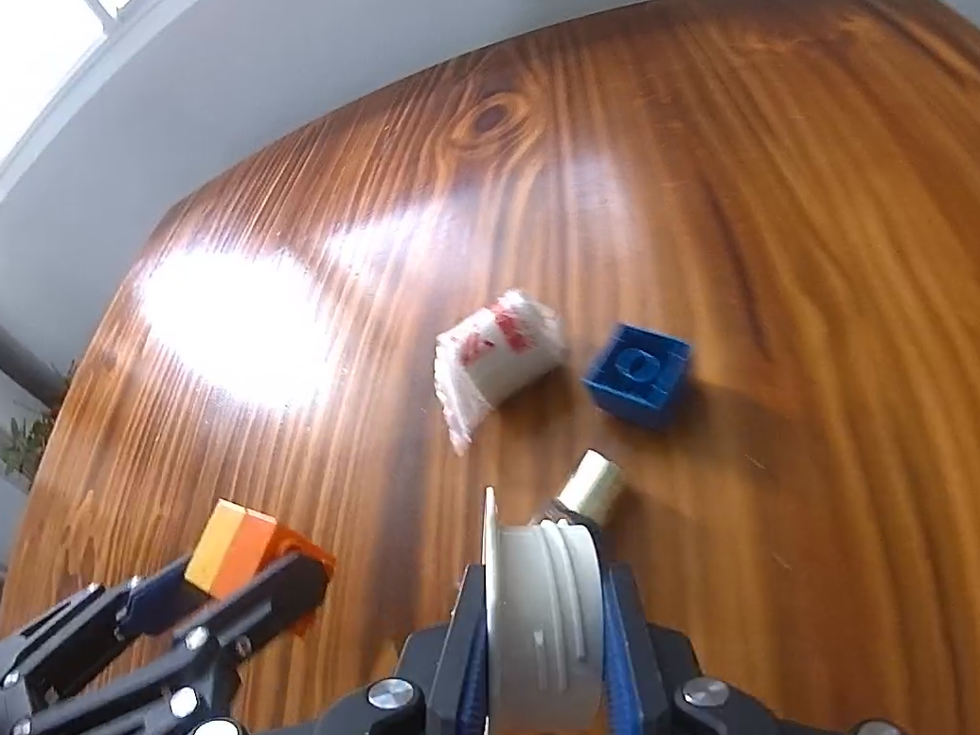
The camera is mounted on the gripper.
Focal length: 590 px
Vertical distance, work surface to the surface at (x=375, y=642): 0.0 in
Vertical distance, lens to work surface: 7.9 in
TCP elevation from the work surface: 3.1 in
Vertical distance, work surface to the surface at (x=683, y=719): 4.7 in
